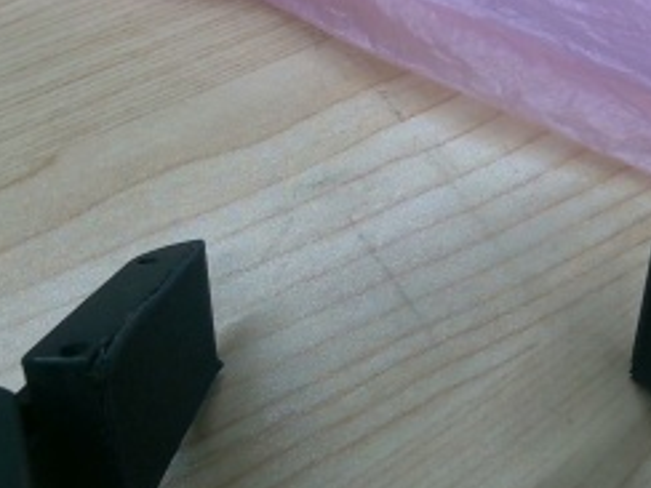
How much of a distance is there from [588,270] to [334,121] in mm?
62

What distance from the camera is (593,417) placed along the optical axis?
0.093m

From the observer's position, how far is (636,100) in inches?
4.94

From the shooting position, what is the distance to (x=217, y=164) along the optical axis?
12.6 centimetres

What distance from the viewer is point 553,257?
0.356 ft

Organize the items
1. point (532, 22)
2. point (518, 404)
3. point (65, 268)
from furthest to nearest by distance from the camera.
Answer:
point (532, 22), point (65, 268), point (518, 404)

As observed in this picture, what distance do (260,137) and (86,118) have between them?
0.130 feet

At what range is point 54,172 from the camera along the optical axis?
0.128 meters

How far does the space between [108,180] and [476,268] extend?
0.255 feet

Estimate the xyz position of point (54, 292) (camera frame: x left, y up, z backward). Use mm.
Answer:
(51, -9, -114)

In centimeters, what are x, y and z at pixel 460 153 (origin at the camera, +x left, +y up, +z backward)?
(-2.9, 1.9, -12.2)

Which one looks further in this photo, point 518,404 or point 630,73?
point 630,73

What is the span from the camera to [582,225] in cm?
11.1

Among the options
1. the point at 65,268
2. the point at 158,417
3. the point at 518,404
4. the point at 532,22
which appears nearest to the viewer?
the point at 158,417

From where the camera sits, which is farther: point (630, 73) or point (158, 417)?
point (630, 73)

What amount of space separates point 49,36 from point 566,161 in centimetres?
12.5

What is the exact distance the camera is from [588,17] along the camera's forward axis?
0.457ft

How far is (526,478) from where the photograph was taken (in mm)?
90

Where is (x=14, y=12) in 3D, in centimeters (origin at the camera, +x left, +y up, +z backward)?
(7.7, 5.8, -15.4)

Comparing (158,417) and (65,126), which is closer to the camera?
(158,417)

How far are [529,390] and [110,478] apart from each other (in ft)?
0.219

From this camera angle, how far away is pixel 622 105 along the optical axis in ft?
0.410

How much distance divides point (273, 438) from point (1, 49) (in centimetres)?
11.6
